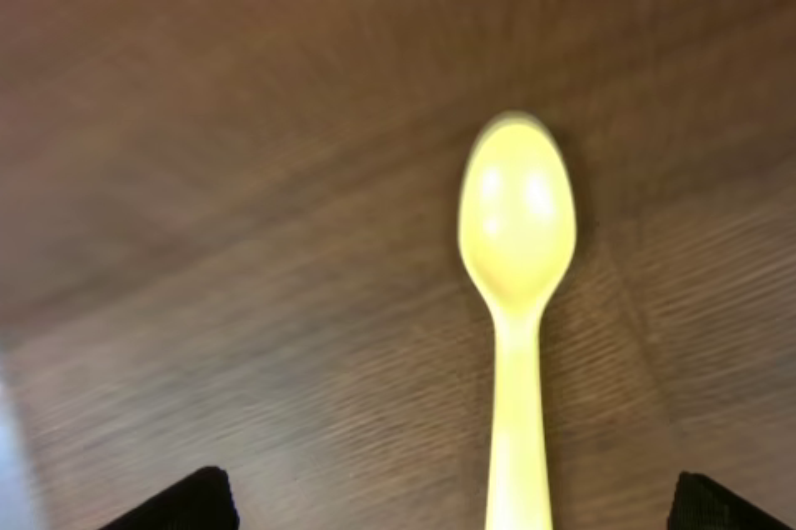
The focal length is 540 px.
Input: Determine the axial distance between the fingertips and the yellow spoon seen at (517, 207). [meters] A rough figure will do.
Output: Around 0.08 meters forward.
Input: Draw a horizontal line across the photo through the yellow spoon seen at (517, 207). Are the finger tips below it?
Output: Yes.
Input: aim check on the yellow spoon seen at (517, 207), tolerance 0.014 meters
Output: no
